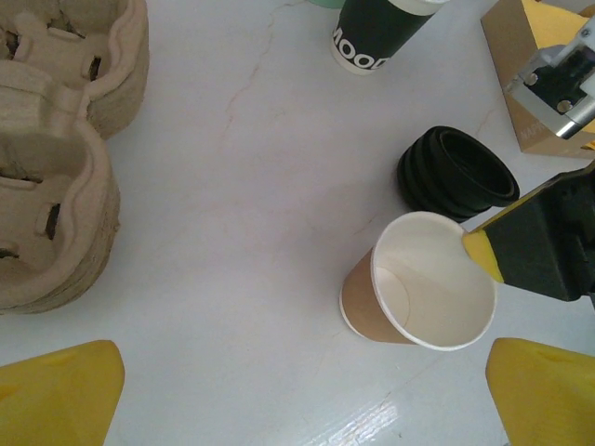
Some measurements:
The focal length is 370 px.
To pass between the tan paper cup seen at (418, 293) and the brown cardboard cup carrier seen at (57, 159) without going around either, which side of the tan paper cup seen at (418, 293) should the fingers skim past, right or left? -> Left.
If the brown cardboard cup carrier seen at (57, 159) were pushed sideways until it fit snugly against the tan paper cup seen at (418, 293), which way would it travel in the photo, right or left? -> Right.
